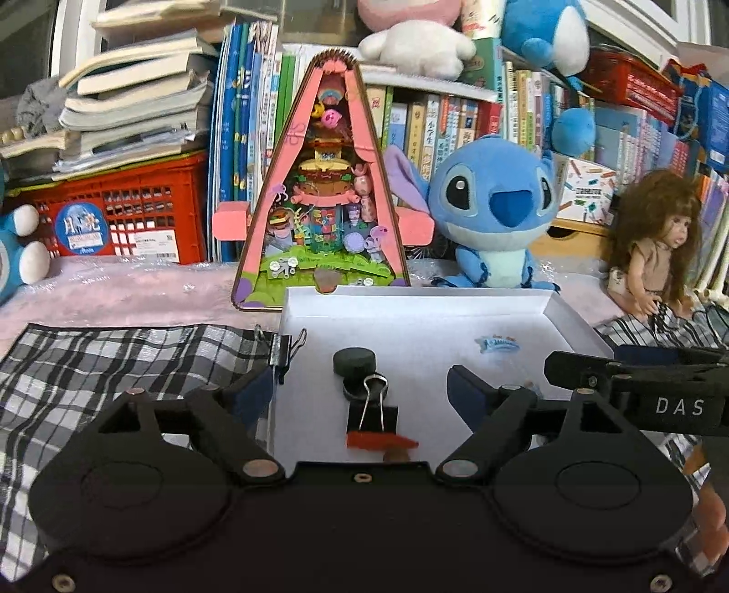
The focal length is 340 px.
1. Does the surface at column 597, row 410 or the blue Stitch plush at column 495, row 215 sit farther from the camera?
The blue Stitch plush at column 495, row 215.
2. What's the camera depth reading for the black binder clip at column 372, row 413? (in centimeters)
21.8 cm.
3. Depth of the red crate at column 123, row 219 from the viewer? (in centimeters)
34.2 cm.
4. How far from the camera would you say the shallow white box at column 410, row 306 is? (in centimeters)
32.7 cm.
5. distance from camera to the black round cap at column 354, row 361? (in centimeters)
25.6 cm.
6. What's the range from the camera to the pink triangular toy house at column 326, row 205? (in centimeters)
30.5 cm.
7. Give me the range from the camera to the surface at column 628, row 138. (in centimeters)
39.2 cm.
